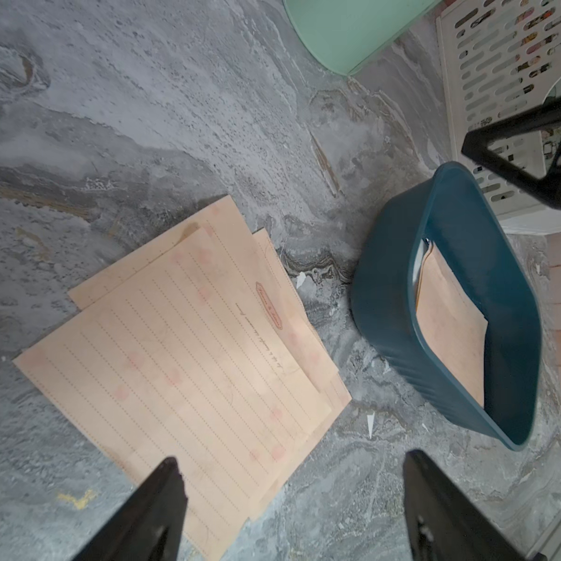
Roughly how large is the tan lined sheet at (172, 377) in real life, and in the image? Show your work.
True size ≈ 14.1 cm
Edge pixels: (110, 293), (259, 496)
Size in pixels = √((259 - 110)² + (496 - 293)²) = 252 px
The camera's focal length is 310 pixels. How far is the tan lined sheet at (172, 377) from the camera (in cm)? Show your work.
Distance from the camera = focal length × true size / size in pixels = 310 × 14.1 / 252 = 17.3 cm
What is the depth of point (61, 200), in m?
0.149
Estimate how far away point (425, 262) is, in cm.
30.3
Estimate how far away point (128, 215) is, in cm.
16.6
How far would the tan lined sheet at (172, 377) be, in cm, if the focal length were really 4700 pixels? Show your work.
Distance from the camera = focal length × true size / size in pixels = 4700 × 14.1 / 252 = 263.0 cm
